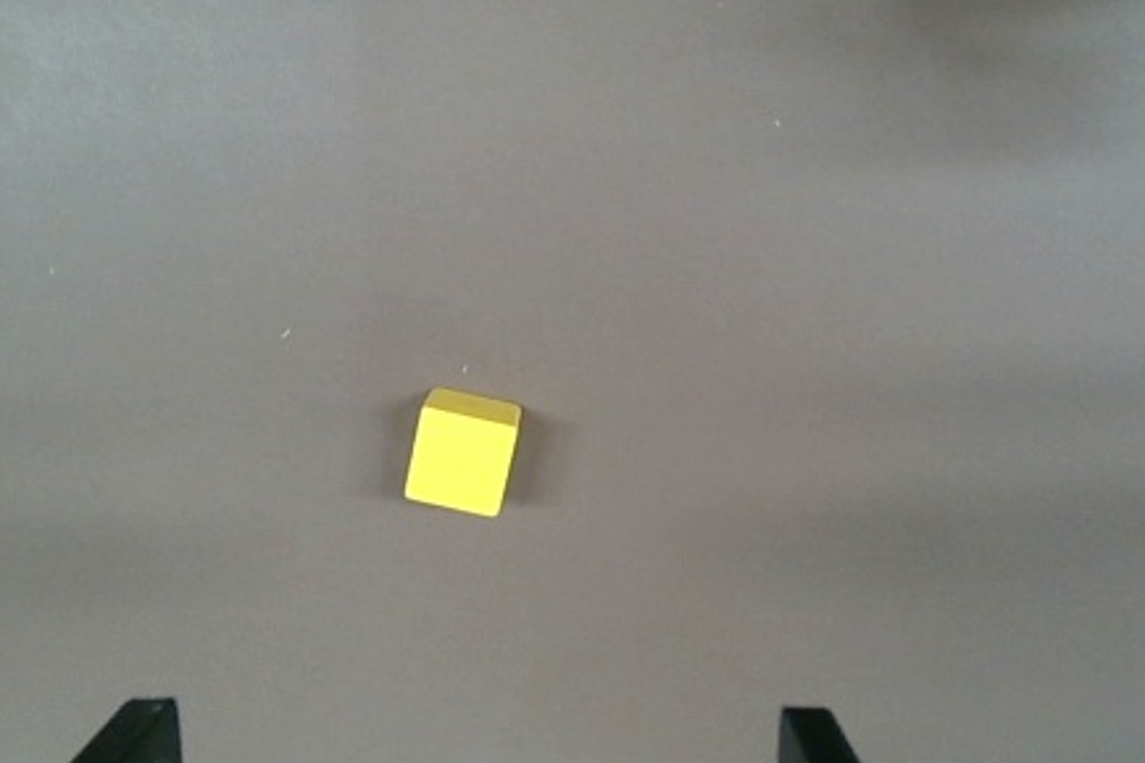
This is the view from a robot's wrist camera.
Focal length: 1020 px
Do you know how wide the yellow block at (459, 456) is? (Unit: millimeters) No need to be exact. Reply in plain English. -> To fit around the yellow block at (459, 456), the fingers should spread 53 millimetres.
What's the z-distance of the yellow block at (459, 456) from the camera? (Unit: millimeters) No need to be exact. Reply in plain English. -> Seen from the camera, the yellow block at (459, 456) lies at a depth of 514 millimetres.
